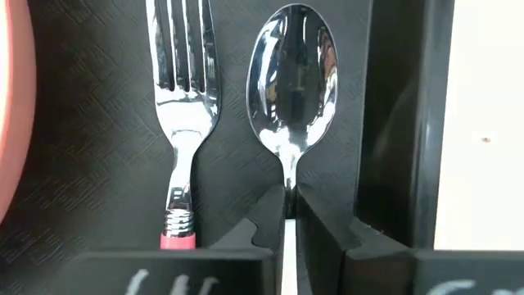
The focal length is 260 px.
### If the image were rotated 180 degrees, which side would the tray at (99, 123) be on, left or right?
Right

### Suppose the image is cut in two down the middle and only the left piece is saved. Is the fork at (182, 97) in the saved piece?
Yes

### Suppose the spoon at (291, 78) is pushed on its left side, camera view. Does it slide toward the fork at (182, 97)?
No

